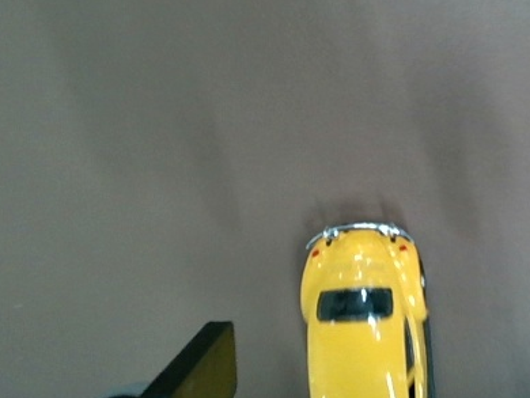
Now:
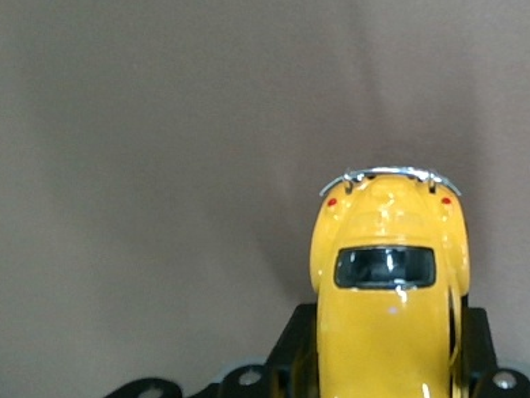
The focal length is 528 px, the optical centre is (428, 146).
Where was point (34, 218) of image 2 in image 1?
[70, 277]
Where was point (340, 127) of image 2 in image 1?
[297, 190]
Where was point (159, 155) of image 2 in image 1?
[160, 223]
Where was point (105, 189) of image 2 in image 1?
[121, 252]
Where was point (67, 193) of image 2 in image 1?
[93, 257]
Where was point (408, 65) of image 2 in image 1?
[346, 138]
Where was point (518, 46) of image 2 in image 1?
[433, 116]
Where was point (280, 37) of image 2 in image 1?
[244, 124]
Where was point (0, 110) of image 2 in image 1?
[39, 197]
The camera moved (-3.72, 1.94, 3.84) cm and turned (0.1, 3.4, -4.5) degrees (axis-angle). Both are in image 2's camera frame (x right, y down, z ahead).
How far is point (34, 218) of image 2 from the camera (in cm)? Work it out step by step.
In image 1: (70, 277)
Lens distortion: too large to triangulate
Estimated depth ~ 16.7 cm
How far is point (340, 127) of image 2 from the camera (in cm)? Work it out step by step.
In image 1: (297, 190)
Lens distortion: small
Without the rotation = (297, 190) rotated by (-0.1, -3.4, 4.5) degrees = (260, 180)
Parallax in x = 260 - 340 = -80 px
Pixels from centre = 260 - 428 = -168 px
Depth = (focal length * move right - pixels from centre * move ahead) / parallax = (528 * (-3.72) - (-168) * 3.84) / (-80) = (-1964.16 - (-645.12)) / (-80) = -1319.04 / (-80) = 16.5 cm
